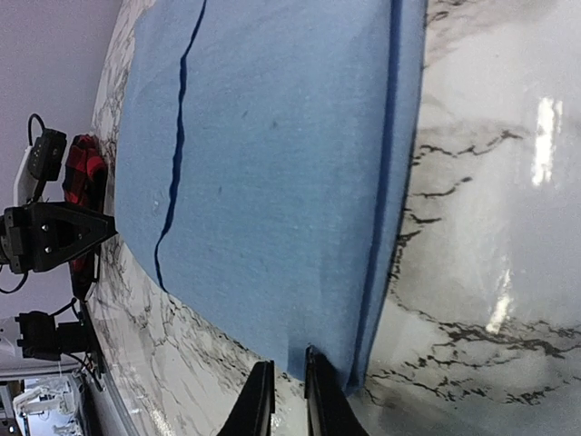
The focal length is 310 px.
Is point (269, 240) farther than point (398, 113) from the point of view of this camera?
Yes

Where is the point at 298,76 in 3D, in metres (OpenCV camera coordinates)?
(0.005, -0.048, 0.102)

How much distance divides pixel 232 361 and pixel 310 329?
0.063 m

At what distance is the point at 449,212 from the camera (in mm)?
73

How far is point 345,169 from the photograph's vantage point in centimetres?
8.9

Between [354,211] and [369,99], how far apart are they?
3.2 centimetres

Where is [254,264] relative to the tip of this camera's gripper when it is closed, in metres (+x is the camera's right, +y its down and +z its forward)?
(-0.012, -0.033, 0.026)

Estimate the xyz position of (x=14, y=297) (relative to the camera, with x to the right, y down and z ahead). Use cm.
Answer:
(-65.9, 20.1, 55.3)

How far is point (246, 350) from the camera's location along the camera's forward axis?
5.20 inches

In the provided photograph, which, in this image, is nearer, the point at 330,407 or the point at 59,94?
the point at 330,407

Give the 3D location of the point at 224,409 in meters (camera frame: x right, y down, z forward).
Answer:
(-0.032, 0.105, 0.146)

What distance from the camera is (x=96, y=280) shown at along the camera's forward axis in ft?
1.318

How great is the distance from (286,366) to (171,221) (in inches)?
4.22

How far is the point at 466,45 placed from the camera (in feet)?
0.220

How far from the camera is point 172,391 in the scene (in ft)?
0.656

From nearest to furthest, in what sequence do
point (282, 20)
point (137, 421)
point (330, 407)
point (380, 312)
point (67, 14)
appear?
point (330, 407)
point (380, 312)
point (282, 20)
point (137, 421)
point (67, 14)

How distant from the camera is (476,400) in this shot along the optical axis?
62mm

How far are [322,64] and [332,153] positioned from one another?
1.21 inches

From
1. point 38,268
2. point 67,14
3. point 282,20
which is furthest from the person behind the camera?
point 67,14

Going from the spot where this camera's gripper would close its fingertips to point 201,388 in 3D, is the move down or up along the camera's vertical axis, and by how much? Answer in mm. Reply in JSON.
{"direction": "down", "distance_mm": 52}

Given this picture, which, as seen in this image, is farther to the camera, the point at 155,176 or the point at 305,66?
the point at 155,176

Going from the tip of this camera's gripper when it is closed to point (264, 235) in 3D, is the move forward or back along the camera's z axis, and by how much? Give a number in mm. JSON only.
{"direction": "forward", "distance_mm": 21}

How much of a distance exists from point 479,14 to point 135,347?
0.339 meters

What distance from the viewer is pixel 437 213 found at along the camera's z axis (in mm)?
75

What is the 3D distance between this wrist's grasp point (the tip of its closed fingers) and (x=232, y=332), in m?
0.046

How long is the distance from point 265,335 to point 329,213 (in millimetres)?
56

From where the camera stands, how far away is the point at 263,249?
0.115 m
